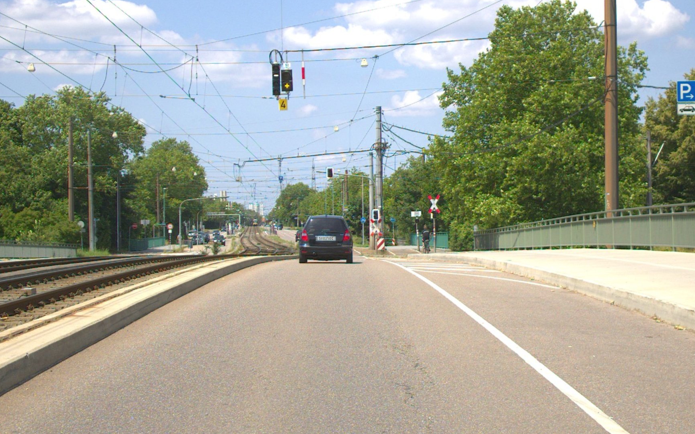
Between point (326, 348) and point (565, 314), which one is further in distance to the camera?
point (565, 314)

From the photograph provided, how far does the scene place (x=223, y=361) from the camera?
41.4 feet

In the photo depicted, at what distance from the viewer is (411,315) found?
713 inches

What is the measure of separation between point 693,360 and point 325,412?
4.67 m

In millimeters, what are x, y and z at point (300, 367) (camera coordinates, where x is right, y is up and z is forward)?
(-425, -1338, 12331)

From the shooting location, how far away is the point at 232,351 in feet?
44.5

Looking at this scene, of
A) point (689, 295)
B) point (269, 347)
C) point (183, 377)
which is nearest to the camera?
point (183, 377)

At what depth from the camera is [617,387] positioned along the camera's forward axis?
11119 millimetres

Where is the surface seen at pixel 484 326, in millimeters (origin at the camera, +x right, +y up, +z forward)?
(1646, -1305, 16558)

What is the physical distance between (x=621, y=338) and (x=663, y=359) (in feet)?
6.72

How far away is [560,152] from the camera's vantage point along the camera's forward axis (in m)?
72.5

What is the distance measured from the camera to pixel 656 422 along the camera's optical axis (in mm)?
9312

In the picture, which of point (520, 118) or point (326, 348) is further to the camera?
point (520, 118)

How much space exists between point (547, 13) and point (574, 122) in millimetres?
6394

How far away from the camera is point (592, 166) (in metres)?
75.0

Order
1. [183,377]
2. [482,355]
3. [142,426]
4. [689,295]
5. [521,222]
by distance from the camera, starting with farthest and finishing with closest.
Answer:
[521,222]
[689,295]
[482,355]
[183,377]
[142,426]

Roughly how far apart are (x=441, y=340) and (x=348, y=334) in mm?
1268

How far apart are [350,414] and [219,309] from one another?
956cm

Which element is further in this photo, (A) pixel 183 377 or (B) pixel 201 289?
(B) pixel 201 289

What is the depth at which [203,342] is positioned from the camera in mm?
14487

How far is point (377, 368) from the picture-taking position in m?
12.4

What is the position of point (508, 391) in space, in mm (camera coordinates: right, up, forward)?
(1265, -1360, 10804)

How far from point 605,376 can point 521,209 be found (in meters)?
63.3
